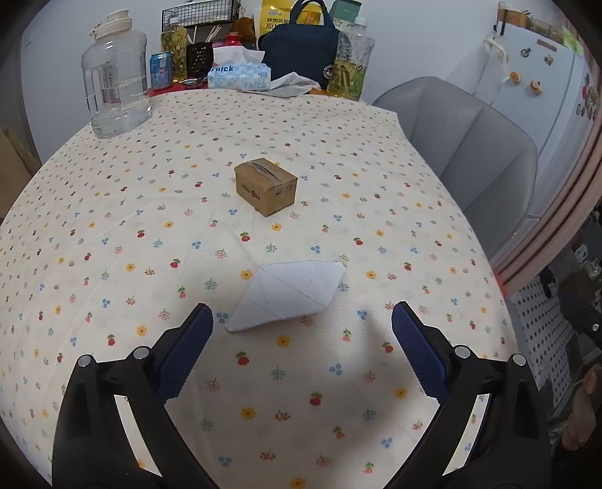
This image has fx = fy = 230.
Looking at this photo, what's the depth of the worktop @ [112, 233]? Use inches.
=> 5.8
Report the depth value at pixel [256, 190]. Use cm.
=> 17.5
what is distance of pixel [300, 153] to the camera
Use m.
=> 0.259
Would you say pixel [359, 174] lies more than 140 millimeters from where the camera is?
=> yep
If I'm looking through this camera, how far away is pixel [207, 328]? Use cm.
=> 10.2
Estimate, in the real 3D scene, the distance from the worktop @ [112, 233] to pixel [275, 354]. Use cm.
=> 16.3
